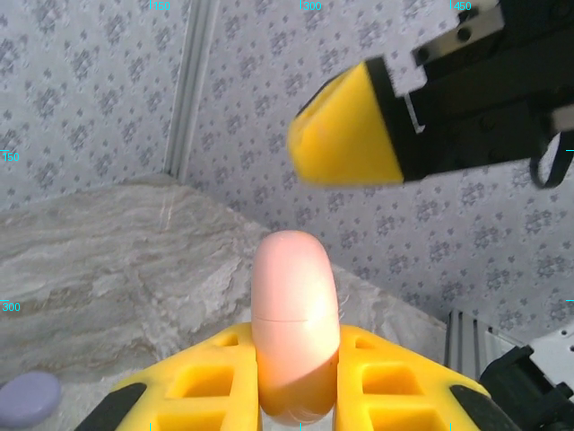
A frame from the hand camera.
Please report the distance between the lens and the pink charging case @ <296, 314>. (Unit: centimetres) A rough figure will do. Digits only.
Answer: 7
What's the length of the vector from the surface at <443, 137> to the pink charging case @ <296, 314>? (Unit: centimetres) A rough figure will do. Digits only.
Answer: 13
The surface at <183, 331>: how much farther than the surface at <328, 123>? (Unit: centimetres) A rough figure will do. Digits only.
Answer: 32
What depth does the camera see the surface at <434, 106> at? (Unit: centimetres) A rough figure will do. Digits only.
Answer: 16
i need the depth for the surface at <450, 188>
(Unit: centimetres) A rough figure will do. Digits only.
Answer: 66
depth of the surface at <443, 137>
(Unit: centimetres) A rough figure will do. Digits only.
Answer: 16
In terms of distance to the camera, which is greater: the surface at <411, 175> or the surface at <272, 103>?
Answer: surface at <272, 103>
